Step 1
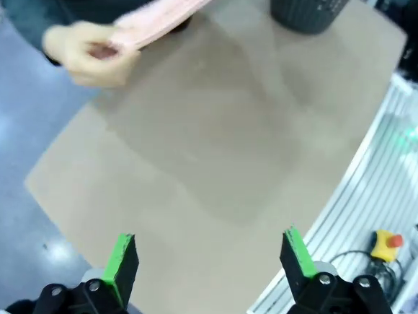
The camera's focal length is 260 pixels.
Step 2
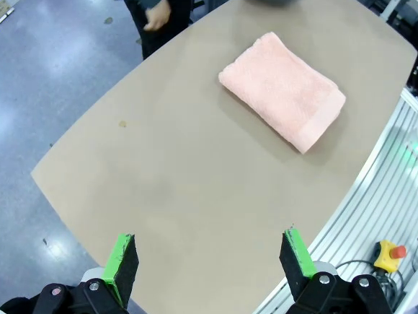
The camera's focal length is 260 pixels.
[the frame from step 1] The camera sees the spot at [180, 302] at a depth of 477 mm.
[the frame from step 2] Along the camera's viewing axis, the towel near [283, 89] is 553 mm out.
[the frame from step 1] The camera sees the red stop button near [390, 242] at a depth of 574 mm.
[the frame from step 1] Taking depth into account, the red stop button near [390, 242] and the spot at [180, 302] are 572 mm apart.
